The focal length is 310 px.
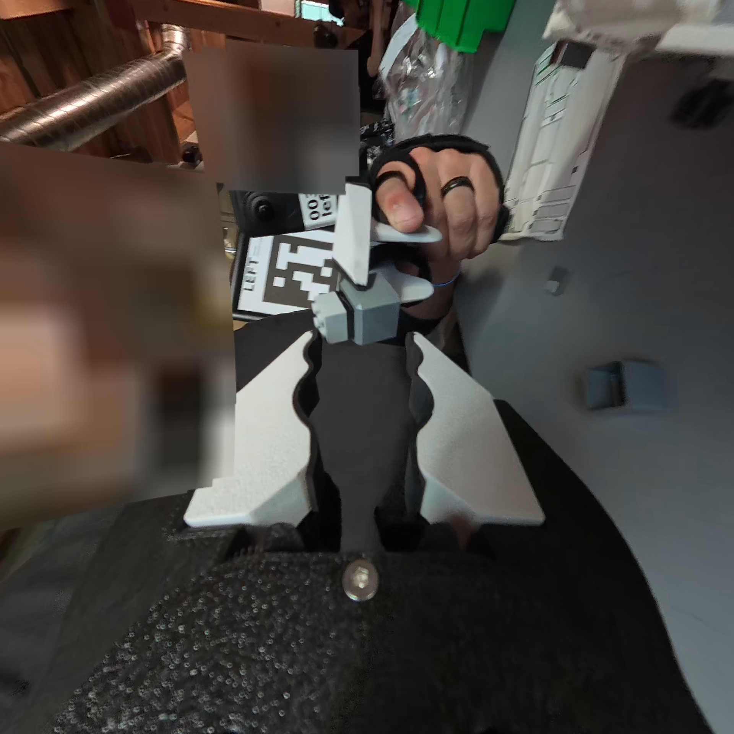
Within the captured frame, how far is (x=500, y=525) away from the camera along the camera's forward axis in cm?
6.1

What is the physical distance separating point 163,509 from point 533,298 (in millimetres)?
267

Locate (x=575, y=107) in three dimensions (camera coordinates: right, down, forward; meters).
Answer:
(0.147, -0.183, 0.217)

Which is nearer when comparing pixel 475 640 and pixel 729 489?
pixel 475 640

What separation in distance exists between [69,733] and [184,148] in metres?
4.940

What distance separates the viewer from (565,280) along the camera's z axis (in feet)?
0.699

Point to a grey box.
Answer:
(619,385)

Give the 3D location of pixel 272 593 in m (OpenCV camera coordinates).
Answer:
(-0.015, 0.035, 0.048)

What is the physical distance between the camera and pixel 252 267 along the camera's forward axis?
645 millimetres

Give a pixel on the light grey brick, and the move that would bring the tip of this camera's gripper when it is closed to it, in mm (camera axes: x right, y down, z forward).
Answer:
(329, 317), offset (-14, -5, -26)

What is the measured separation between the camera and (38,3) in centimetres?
222.9

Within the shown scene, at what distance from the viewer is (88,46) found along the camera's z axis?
2884 millimetres

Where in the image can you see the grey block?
[377, 322]

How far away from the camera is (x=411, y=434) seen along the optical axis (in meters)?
0.326

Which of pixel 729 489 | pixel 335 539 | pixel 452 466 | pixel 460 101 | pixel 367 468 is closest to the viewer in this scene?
pixel 452 466

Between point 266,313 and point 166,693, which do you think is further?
point 266,313

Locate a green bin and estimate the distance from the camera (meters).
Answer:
[457,23], 0.328 meters

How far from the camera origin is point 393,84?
0.481 m

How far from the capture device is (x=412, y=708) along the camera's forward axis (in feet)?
0.124

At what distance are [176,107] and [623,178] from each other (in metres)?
5.993

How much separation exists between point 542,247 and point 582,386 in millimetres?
118
